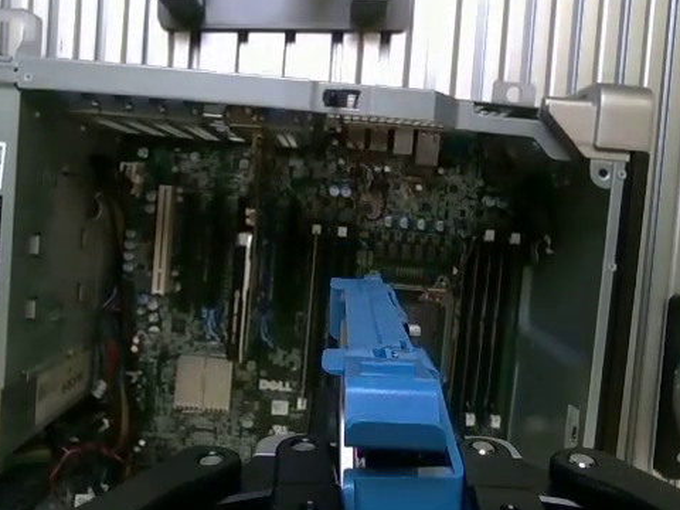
Q: Along the viewing direction, how far away is point <282, 286>, in cm? Roughly is fine. Digits only.
A: 45
Q: For this image, determine the depth of point <359, 129>. Answer in cm. Roughly is fine. Digits only.
A: 42
Q: Is the gap between the camera and point <208, 259> smaller than 70 centimetres? (yes/no)
A: yes
Q: Guess how far point <217, 335> is from the lens. Answer in cm. Roughly is fine. Digits only.
A: 46
Q: What's the 3D distance point <500, 418> to point <217, 335>, in cm? Roughly is fine. Digits only.
A: 24
